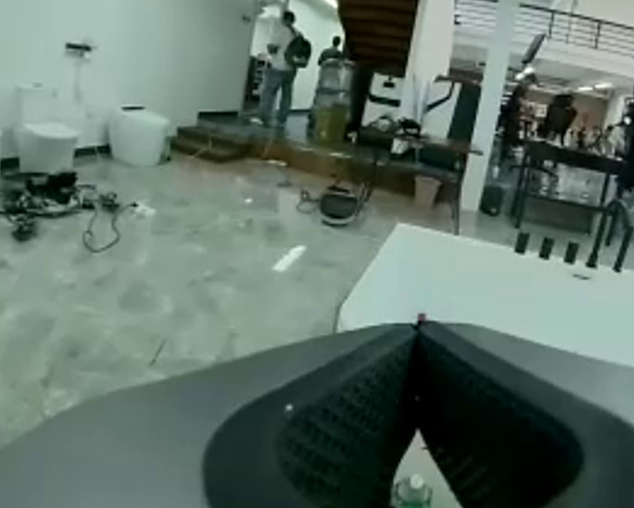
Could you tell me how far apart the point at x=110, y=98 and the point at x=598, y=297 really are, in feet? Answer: About 14.6 feet, straight-line.
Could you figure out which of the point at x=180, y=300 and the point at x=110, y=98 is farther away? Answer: Farther: the point at x=110, y=98
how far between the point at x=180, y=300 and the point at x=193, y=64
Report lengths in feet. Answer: Straight line: 12.4 feet.
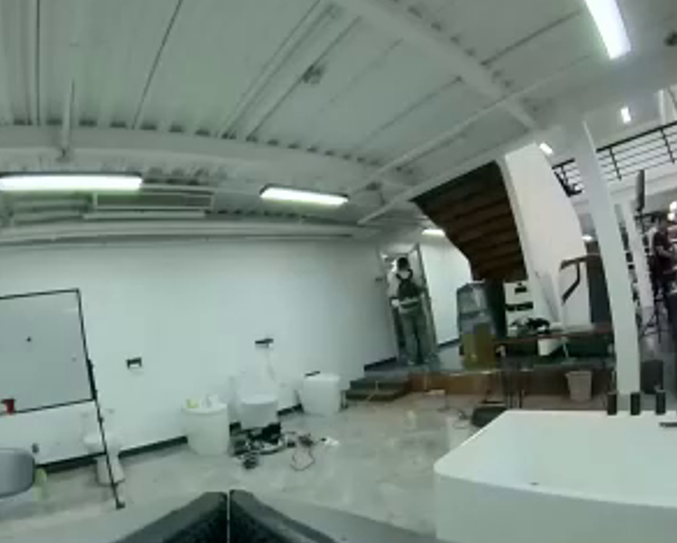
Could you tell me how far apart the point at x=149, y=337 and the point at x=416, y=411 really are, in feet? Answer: About 10.6 feet, straight-line.
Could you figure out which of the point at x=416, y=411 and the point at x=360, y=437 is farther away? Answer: Farther: the point at x=416, y=411
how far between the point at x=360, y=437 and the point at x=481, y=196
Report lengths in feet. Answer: Straight line: 12.6 feet.
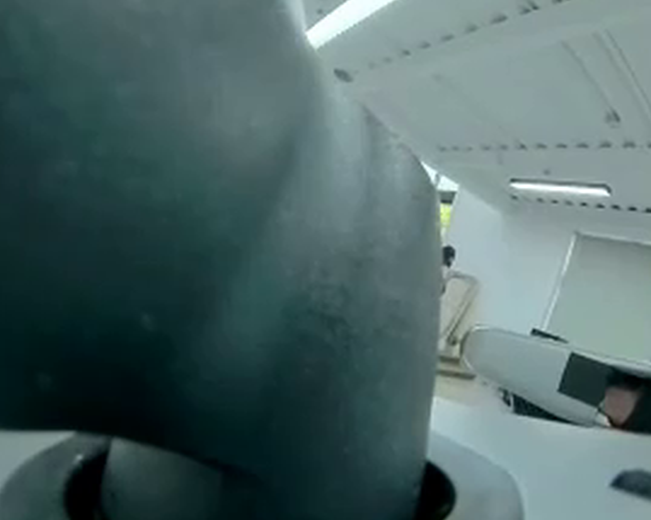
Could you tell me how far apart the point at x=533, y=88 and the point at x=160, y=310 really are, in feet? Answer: About 12.1 feet, straight-line.
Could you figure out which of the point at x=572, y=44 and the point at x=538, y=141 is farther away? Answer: Farther: the point at x=538, y=141
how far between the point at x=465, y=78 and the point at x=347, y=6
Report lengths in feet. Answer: Straight line: 5.3 feet.
